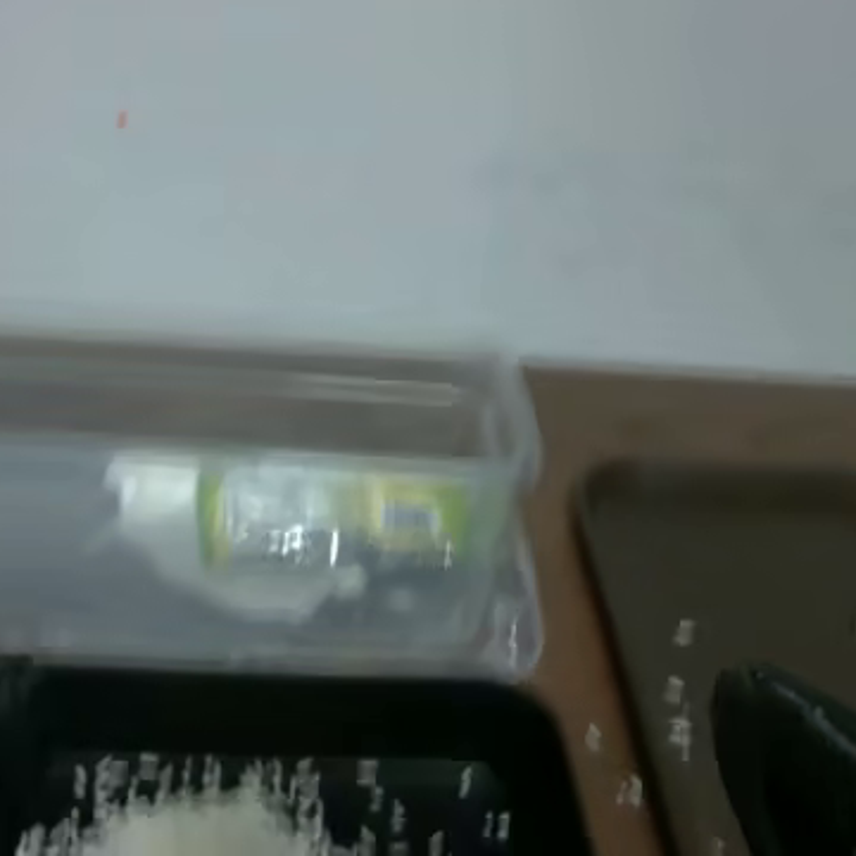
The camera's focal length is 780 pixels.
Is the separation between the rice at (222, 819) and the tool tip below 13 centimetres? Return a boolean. False
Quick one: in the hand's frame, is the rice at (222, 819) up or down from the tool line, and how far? 16.0 centimetres down
